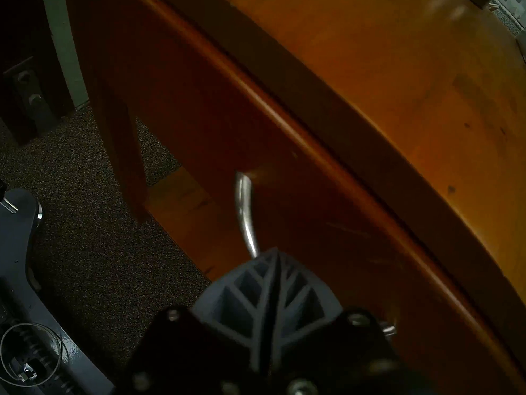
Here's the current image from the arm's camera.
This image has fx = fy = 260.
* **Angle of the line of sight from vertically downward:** 30 degrees
